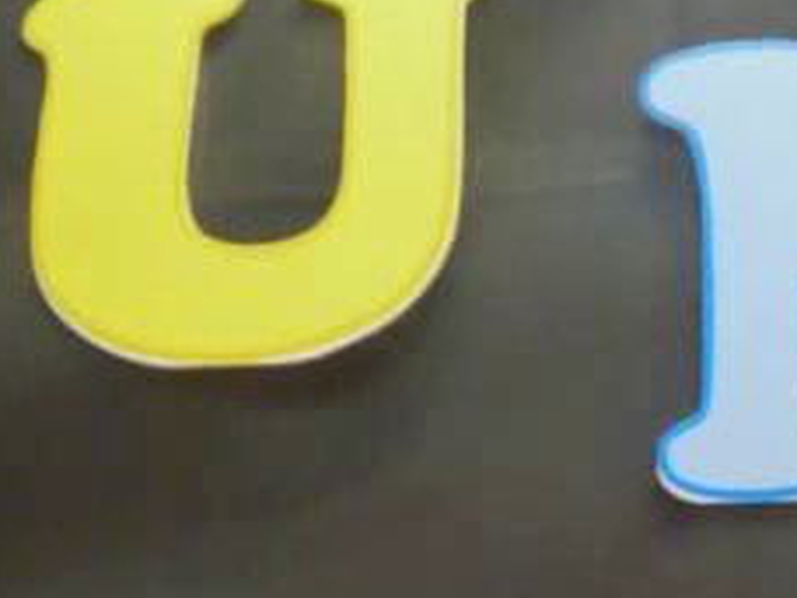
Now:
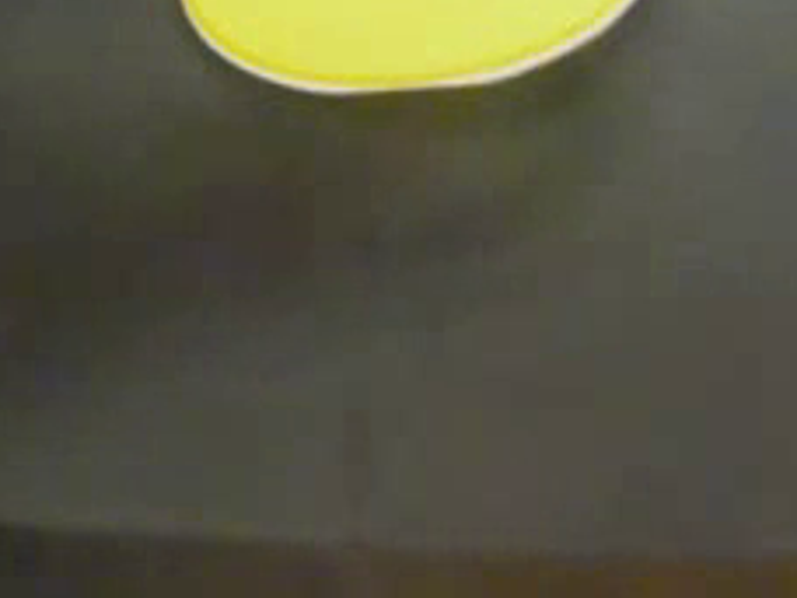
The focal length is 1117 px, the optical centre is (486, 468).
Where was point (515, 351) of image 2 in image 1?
[325, 597]
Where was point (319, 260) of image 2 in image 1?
[153, 512]
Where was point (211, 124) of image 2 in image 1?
[62, 381]
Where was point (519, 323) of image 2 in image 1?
[328, 573]
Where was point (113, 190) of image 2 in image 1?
out of view
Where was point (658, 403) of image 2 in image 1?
out of view
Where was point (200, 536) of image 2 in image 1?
out of view
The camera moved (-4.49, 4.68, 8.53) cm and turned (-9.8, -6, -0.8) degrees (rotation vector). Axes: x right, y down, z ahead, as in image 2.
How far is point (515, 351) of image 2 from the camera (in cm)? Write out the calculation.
In image 1: (325, 597)
Lens distortion: too large to triangulate
Estimated depth ≈ 63.7 cm
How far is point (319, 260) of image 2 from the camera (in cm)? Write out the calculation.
In image 1: (153, 512)
Lens distortion: too large to triangulate
Estimated depth ≈ 65.3 cm
